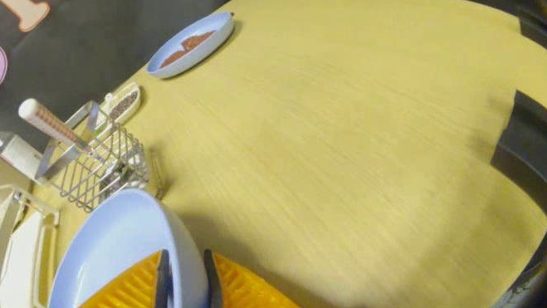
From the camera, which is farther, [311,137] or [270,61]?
[270,61]

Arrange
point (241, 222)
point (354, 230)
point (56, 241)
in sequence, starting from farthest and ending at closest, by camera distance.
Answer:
point (56, 241) → point (241, 222) → point (354, 230)

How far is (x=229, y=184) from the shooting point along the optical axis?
20.9 centimetres

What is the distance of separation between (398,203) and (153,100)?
0.440 metres

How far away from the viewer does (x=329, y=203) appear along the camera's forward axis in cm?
16.0

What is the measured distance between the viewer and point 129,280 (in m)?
0.095

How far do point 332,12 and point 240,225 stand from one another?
0.373 metres

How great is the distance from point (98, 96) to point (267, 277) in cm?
86.8

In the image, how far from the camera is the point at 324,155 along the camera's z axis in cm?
18.9

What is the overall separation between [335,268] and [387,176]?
0.219ft

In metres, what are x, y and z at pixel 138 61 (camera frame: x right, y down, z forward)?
(-0.408, -0.343, 0.732)

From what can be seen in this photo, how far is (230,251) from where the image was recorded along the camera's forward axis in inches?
6.39

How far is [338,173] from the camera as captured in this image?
0.568 ft

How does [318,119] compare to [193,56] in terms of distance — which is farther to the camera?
[193,56]

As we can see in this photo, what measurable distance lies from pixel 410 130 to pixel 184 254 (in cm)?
15.9

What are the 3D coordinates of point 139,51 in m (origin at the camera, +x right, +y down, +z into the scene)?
(-0.397, -0.372, 0.715)

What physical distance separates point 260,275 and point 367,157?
0.343 ft

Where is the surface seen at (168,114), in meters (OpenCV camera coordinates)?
(-0.148, -0.065, 0.363)

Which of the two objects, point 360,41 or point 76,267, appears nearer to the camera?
point 76,267

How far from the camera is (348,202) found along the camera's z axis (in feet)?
0.509

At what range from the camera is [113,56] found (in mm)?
682

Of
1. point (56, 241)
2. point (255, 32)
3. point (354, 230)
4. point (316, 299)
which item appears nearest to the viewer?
point (316, 299)

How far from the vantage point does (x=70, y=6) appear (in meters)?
0.515
